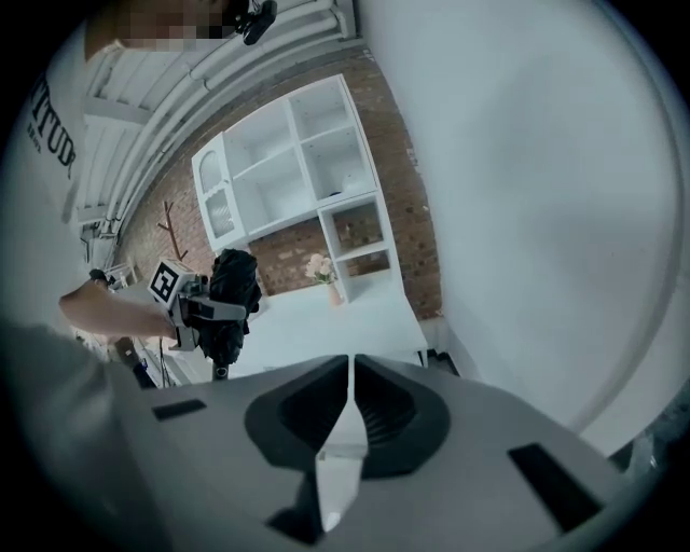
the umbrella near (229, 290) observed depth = 24 cm
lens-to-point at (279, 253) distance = 111 cm
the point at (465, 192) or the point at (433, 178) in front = the point at (465, 192)
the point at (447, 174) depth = 59 cm
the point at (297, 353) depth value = 58 cm
